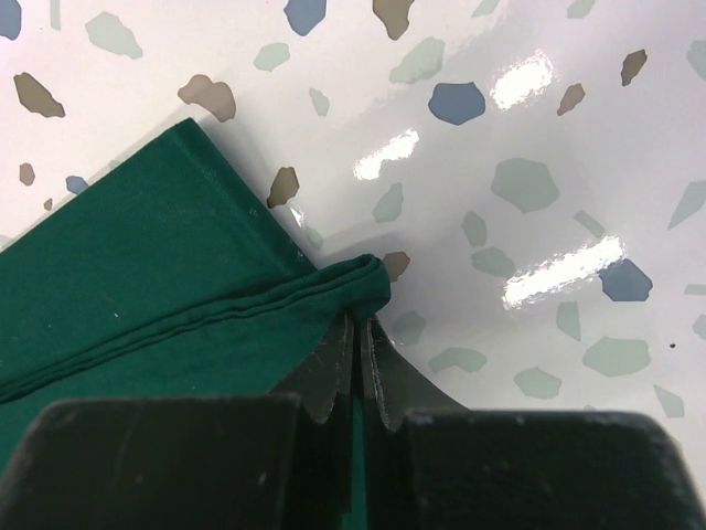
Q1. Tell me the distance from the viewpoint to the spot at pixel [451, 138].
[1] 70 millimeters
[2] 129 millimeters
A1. [2] 129 millimeters

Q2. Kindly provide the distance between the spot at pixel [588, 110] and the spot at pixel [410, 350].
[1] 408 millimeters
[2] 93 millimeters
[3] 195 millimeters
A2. [2] 93 millimeters

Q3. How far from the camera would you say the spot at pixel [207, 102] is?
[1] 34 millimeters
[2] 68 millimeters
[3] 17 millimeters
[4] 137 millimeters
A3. [4] 137 millimeters

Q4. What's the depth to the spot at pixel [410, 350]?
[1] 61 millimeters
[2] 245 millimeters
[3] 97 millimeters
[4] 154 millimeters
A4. [4] 154 millimeters

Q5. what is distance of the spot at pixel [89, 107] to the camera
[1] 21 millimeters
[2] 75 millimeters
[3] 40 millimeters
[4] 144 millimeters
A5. [4] 144 millimeters

